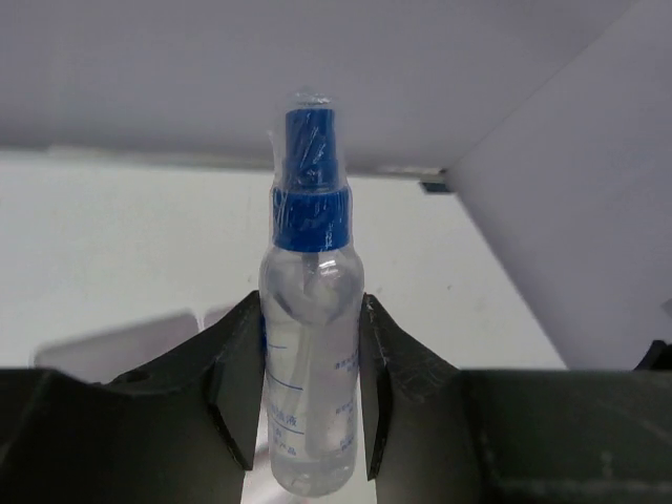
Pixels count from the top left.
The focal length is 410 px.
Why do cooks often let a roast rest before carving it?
So it keeps more of its juices
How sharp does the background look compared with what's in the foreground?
Blurrier than the foreground
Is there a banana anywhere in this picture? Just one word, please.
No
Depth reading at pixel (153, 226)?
46.3 centimeters.
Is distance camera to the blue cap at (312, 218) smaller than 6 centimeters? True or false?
False.
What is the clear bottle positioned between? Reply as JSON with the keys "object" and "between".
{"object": "clear bottle", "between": "two black gripper fingers"}
